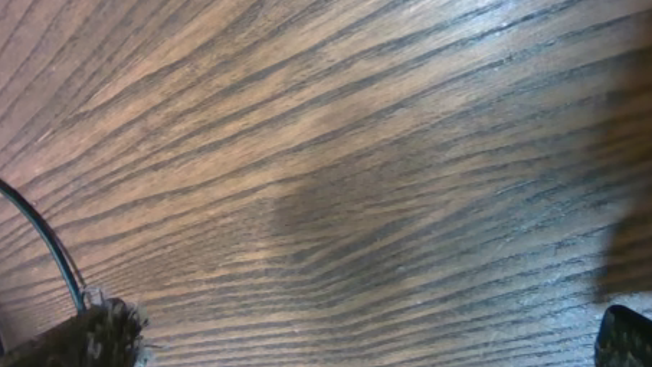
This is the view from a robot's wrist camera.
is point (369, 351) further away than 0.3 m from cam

no

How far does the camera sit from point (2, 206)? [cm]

22.1 cm

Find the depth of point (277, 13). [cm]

11.6 cm

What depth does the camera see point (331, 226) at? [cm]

13.3 cm

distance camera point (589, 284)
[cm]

10.2 cm

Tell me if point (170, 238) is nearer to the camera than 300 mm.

yes

